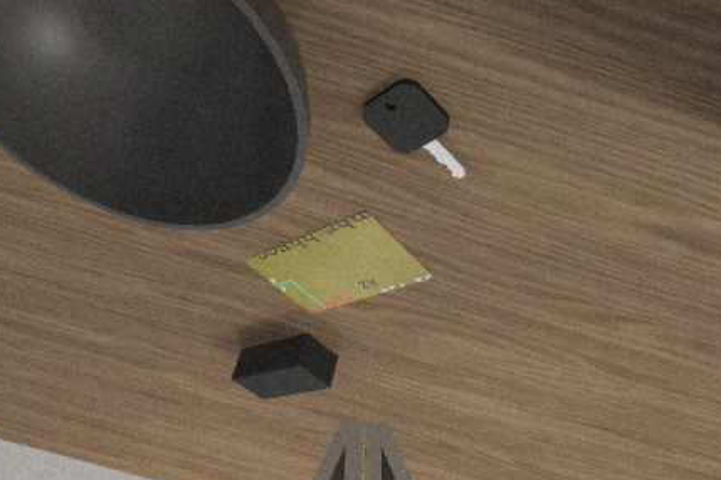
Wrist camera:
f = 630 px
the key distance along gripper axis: 14 centimeters
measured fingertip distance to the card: 20 centimeters
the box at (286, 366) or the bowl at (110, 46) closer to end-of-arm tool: The bowl
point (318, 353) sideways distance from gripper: Left by 3 centimeters
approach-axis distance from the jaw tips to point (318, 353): 19 centimeters
